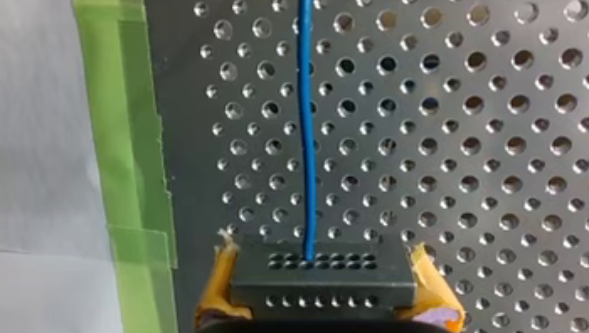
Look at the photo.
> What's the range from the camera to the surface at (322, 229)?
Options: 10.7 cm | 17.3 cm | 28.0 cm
28.0 cm
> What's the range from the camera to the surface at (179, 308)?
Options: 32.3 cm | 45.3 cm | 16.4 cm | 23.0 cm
32.3 cm
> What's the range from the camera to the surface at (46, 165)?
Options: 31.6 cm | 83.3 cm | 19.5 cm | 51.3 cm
31.6 cm
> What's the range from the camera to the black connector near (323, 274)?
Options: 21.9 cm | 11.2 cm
11.2 cm
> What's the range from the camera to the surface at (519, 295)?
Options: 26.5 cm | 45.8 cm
26.5 cm
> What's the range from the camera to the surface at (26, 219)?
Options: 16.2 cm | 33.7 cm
33.7 cm
